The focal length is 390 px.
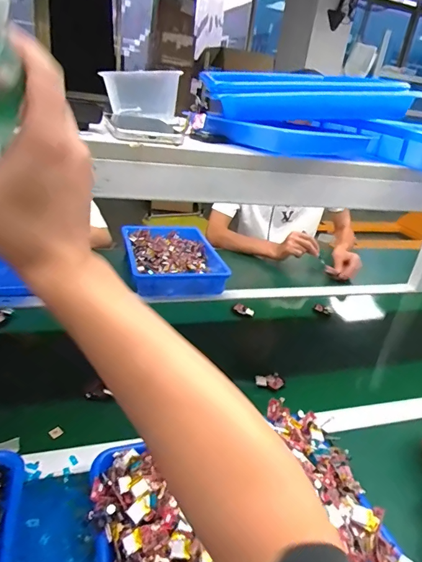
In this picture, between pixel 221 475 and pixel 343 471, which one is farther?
pixel 343 471

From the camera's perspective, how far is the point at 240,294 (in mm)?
987

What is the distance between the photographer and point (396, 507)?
0.565m

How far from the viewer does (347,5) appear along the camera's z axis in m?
2.303

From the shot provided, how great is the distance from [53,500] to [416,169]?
0.608 metres

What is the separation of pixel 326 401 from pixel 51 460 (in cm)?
51.8

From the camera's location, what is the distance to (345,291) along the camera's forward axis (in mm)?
1098

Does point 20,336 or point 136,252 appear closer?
point 20,336

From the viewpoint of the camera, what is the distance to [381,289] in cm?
112.2

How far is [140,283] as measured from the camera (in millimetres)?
943

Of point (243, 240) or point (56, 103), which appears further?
point (243, 240)

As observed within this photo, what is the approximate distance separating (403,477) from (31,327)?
740mm

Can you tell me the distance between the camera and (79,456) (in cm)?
53.7

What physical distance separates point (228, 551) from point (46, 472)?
38.3 centimetres

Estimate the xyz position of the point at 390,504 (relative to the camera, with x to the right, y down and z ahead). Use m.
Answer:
(0.261, 0.326, 0.568)

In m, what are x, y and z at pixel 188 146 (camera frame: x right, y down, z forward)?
(-0.024, -0.144, 0.418)

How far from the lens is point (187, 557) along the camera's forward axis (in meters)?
0.385

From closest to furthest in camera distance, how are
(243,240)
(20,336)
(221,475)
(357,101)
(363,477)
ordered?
(221,475)
(357,101)
(363,477)
(20,336)
(243,240)

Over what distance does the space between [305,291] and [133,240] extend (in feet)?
1.668

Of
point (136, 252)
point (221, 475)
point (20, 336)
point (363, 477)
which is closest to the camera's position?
point (221, 475)

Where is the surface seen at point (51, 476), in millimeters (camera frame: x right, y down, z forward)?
(-208, 256, 508)

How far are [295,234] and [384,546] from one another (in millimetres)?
827

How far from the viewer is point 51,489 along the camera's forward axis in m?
0.491
